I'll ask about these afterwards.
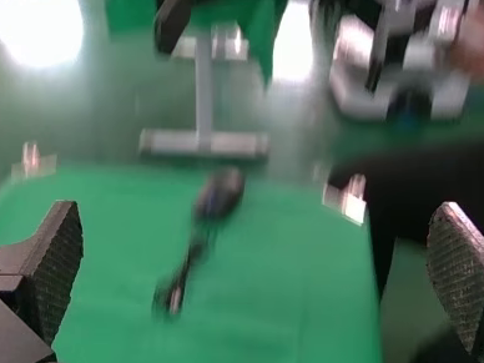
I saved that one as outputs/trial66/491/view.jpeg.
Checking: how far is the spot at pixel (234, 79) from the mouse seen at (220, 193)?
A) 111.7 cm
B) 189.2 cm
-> B) 189.2 cm
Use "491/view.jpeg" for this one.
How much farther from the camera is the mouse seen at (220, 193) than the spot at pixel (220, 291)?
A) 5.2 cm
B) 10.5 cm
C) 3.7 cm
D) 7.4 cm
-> B) 10.5 cm
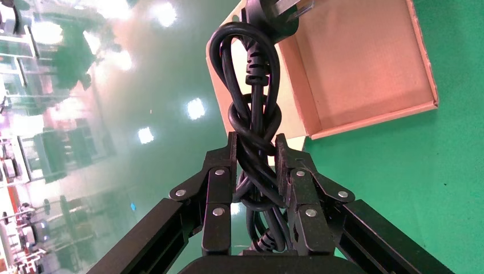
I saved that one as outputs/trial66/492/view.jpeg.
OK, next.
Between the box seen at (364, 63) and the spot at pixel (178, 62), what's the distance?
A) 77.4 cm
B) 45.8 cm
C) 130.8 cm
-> B) 45.8 cm
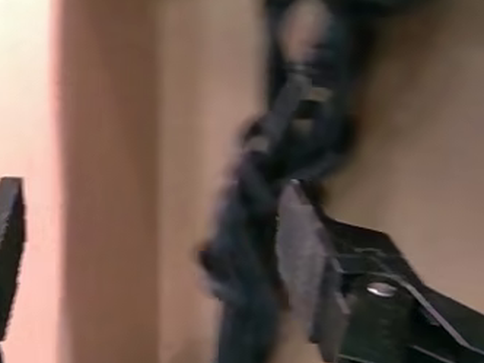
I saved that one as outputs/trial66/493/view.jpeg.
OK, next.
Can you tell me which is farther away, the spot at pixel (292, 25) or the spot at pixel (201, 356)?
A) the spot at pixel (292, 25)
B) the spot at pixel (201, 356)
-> B) the spot at pixel (201, 356)
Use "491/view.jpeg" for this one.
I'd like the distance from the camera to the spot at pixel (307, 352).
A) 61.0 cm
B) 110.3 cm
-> A) 61.0 cm
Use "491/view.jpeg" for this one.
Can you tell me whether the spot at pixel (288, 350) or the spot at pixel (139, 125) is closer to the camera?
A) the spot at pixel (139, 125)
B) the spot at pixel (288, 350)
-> B) the spot at pixel (288, 350)
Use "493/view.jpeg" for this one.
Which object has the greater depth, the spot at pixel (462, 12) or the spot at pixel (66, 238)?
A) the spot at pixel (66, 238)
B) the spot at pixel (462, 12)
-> A) the spot at pixel (66, 238)
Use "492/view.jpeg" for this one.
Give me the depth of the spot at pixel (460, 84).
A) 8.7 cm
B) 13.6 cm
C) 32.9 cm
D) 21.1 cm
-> C) 32.9 cm
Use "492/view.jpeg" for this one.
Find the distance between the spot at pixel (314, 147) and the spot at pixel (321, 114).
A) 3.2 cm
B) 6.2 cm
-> B) 6.2 cm
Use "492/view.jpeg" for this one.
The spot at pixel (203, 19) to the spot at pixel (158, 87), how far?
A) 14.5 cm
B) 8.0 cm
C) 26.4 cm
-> C) 26.4 cm
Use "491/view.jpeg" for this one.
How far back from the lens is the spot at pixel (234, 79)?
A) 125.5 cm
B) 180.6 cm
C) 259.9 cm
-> C) 259.9 cm
